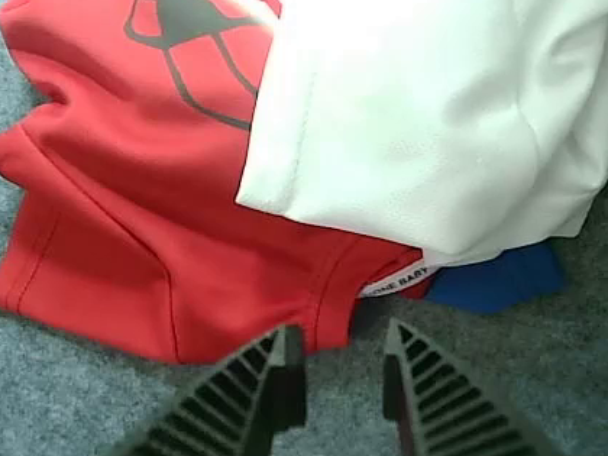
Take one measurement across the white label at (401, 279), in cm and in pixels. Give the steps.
Real size: about 2.5 cm
Edges: (368, 296), (427, 266)
Size in pixels = sqrt((427 - 368)^2 + (296 - 266)^2) = 66 px
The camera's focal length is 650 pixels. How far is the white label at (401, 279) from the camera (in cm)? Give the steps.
Depth = focal length * real size / size in pixels = 650 * 2.5 / 66 = 24.6 cm
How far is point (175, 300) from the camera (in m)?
0.254
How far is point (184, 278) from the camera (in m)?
0.250
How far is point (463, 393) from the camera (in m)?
0.105
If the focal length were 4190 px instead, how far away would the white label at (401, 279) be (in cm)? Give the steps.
Depth = focal length * real size / size in pixels = 4190 * 2.5 / 66 = 158.7 cm
